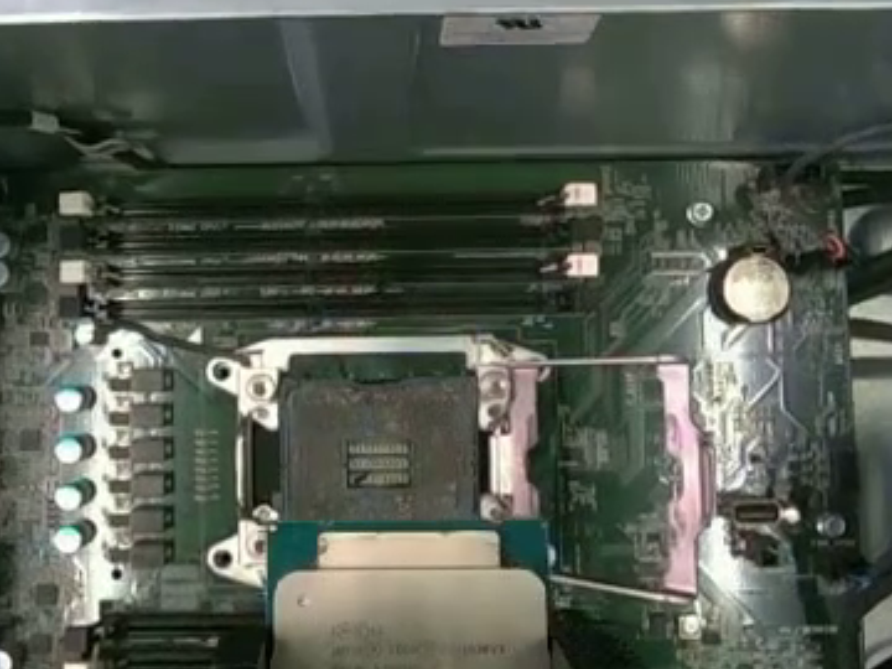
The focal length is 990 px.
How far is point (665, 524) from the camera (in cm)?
29.3
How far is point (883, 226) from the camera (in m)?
0.315
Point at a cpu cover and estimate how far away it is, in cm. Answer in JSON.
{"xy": [655, 476], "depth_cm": 29.4}
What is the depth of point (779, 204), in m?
0.300
